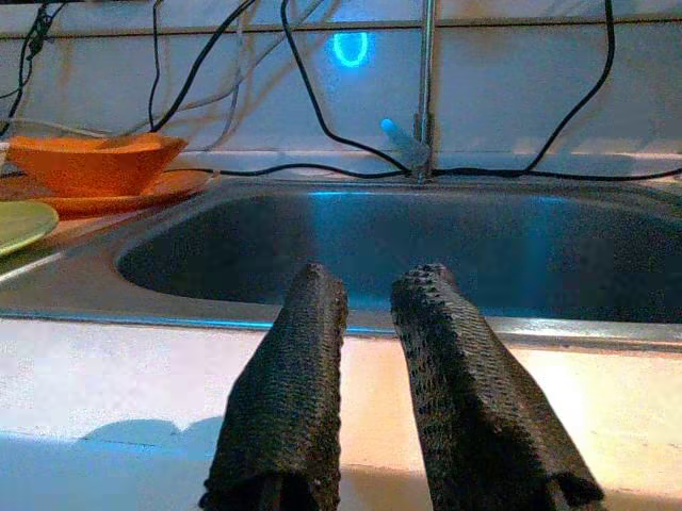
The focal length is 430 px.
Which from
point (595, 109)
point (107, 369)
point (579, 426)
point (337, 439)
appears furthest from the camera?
point (595, 109)

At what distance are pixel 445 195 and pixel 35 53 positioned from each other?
60.6 centimetres

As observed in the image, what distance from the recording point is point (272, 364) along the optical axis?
0.067m

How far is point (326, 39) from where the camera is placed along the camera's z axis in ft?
1.811

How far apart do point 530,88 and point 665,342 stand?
46.7cm

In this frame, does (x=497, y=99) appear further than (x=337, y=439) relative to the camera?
Yes

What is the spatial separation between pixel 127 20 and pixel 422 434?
2.171 feet

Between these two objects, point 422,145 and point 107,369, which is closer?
point 107,369

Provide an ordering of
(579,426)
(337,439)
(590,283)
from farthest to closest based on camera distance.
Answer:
(590,283) → (579,426) → (337,439)

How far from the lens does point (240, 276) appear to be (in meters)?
0.486

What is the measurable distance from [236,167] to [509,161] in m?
0.382

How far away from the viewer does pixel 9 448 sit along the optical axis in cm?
12.0

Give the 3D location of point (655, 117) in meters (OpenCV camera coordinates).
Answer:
(0.405, -0.169, 0.542)

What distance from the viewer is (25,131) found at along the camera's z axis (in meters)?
0.647

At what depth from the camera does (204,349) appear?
0.164 meters

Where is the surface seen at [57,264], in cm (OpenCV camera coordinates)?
(-17.7, 1.0, 26.5)

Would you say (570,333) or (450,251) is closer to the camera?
(570,333)

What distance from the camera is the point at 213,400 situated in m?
0.138

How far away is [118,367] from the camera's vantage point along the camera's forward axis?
6.00 inches

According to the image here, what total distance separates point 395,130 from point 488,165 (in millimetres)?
154

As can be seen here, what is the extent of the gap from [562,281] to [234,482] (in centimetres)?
50.9

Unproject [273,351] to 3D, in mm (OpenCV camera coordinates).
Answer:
(-11, 17, 70)

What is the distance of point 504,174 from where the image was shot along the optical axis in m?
0.573
